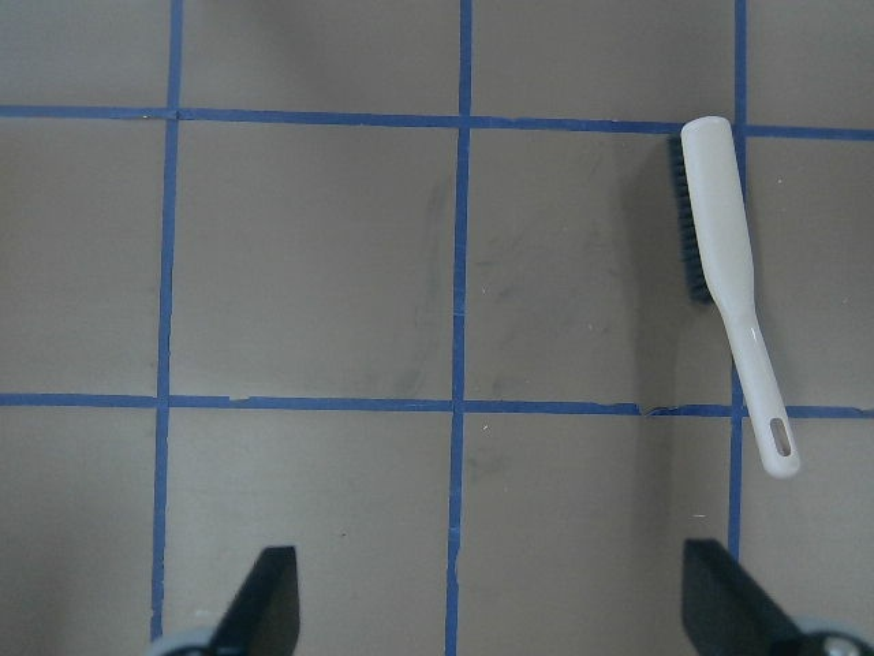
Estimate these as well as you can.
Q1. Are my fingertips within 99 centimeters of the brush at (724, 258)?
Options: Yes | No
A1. Yes

